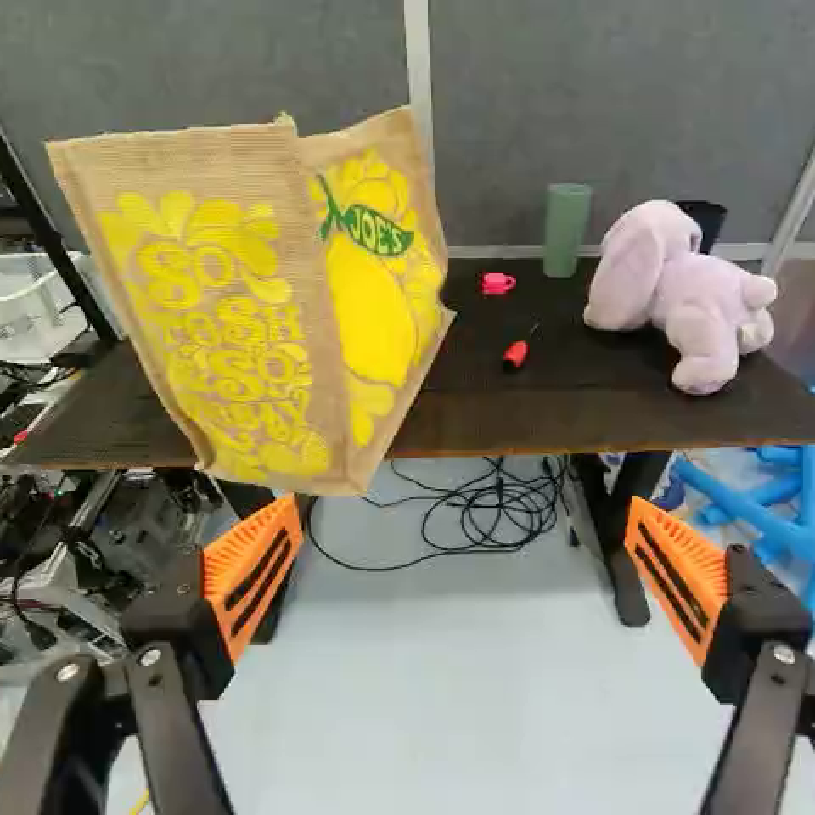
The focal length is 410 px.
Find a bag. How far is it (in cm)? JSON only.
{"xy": [272, 262], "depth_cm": 26.8}
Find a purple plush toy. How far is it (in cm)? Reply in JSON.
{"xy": [654, 279], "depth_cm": 58.2}
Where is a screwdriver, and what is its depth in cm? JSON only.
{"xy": [513, 355], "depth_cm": 61.5}
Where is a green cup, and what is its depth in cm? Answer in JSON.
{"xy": [567, 199], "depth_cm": 77.0}
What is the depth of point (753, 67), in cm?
74.6
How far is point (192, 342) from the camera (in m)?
0.299
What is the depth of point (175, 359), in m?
0.311
